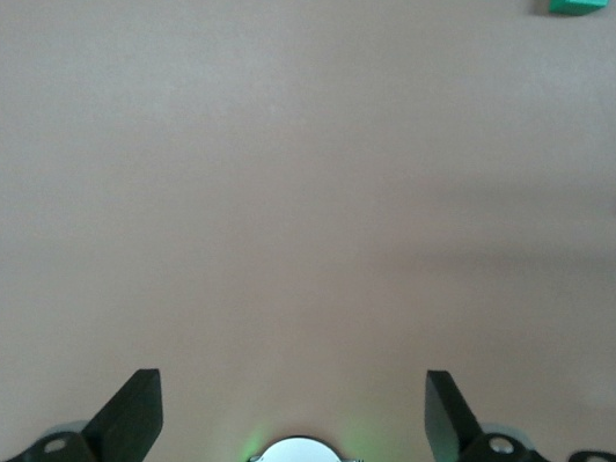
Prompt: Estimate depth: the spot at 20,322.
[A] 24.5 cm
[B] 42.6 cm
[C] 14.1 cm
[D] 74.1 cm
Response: [D]

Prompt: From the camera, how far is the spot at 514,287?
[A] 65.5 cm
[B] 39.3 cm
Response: [A]

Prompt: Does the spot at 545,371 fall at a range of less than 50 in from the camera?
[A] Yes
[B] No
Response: [A]

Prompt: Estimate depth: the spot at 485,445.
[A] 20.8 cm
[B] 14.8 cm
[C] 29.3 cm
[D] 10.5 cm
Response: [D]

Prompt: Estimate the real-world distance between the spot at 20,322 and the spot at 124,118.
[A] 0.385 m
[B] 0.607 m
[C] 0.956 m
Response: [A]

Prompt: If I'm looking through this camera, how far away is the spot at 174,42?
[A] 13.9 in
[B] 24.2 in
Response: [B]

